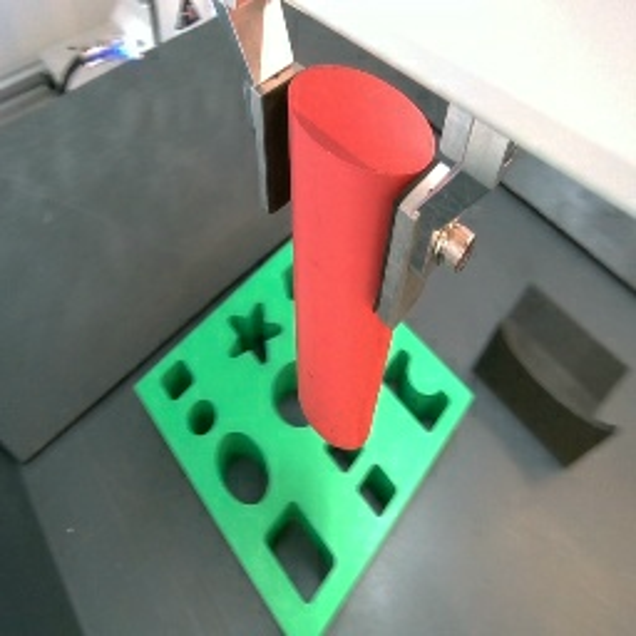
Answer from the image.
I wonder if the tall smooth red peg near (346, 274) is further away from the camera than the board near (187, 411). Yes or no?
No
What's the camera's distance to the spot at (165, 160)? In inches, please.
It's 16.4 inches away.
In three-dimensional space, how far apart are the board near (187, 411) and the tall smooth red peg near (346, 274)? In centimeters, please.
25.7 centimeters
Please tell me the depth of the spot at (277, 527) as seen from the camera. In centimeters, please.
Its depth is about 33.9 centimeters.
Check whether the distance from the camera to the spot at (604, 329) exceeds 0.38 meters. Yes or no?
Yes
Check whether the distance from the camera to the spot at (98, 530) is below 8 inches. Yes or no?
No
